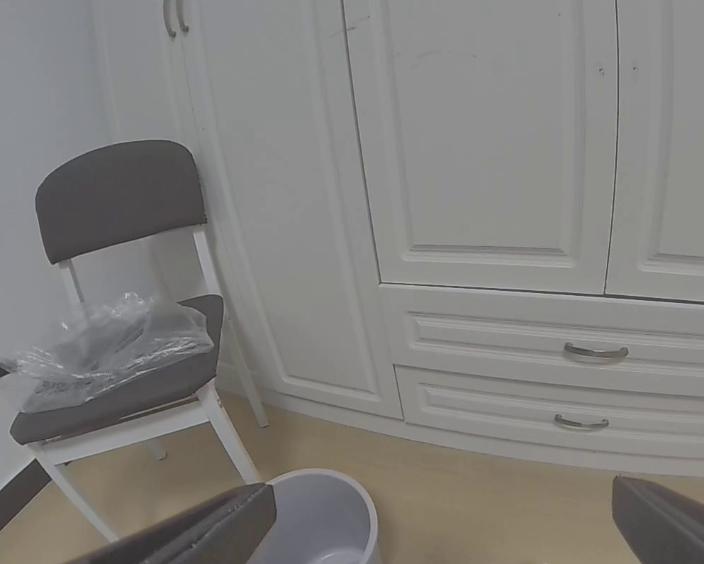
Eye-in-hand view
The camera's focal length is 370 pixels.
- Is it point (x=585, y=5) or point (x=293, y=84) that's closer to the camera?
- Point (x=585, y=5)
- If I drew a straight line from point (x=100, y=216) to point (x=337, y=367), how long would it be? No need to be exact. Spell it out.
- Sixty-three centimetres
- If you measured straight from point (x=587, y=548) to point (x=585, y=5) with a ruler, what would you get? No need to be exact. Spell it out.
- Ninety centimetres
